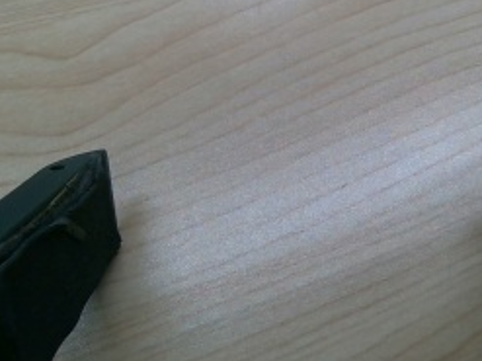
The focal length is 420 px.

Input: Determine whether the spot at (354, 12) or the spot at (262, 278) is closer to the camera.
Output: the spot at (262, 278)
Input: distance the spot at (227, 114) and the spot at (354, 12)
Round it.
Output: ~5 centimeters
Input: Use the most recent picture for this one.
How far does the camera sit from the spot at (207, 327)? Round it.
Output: ~9 centimeters
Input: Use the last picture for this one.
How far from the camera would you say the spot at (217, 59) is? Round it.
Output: ~12 centimeters
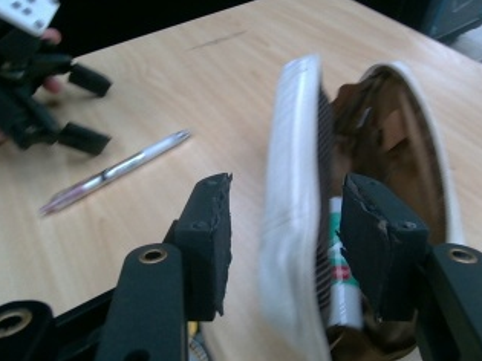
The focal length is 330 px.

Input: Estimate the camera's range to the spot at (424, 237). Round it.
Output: ~7 centimeters
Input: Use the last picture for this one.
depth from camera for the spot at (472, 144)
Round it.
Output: ~31 centimeters
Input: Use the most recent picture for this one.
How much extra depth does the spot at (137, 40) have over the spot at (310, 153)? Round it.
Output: ~30 centimeters
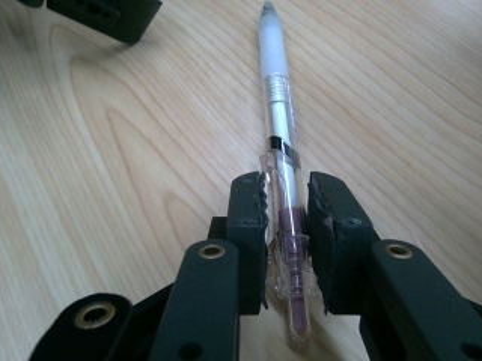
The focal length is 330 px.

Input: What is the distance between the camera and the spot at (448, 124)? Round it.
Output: ~13 centimeters
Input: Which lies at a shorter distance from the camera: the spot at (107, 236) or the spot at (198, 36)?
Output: the spot at (107, 236)
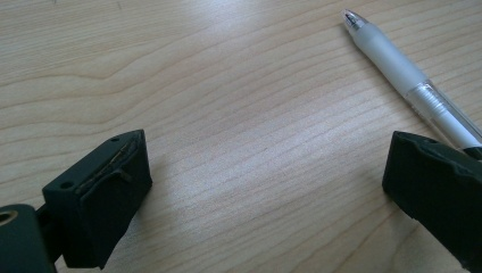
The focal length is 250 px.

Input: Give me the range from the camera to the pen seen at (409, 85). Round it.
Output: ~10 centimeters
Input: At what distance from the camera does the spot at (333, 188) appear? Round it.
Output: ~10 centimeters
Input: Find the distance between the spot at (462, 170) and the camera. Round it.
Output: ~6 centimeters
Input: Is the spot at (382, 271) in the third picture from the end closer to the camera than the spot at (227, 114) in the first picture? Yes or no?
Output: yes
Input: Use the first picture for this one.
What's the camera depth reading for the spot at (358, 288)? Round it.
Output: ~9 centimeters
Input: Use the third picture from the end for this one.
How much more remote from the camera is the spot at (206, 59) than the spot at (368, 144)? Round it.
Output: ~17 centimeters
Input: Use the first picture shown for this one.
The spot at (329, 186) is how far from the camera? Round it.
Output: ~10 centimeters
